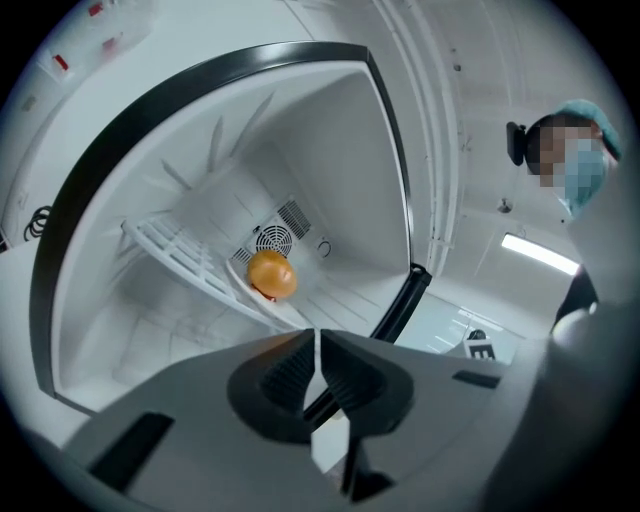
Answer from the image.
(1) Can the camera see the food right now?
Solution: Yes.
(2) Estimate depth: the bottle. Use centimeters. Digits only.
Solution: Not in this picture.
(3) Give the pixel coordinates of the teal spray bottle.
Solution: Not in view.
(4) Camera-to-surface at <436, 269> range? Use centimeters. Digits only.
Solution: 219.9
